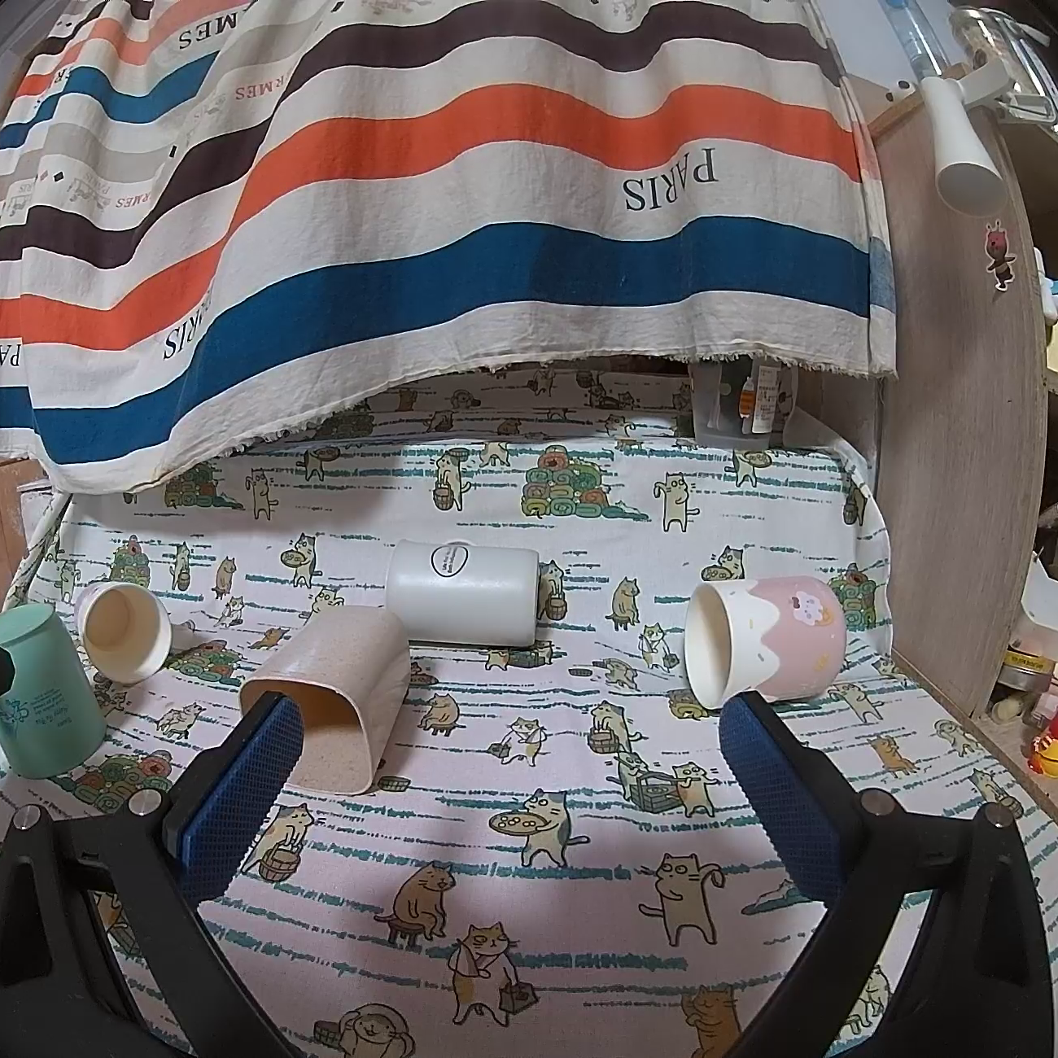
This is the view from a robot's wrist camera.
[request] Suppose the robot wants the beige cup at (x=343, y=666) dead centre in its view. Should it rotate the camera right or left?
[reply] left
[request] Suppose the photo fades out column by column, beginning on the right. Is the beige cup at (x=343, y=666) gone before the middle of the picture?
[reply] no
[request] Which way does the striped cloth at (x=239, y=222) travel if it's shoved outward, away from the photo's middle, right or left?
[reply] left
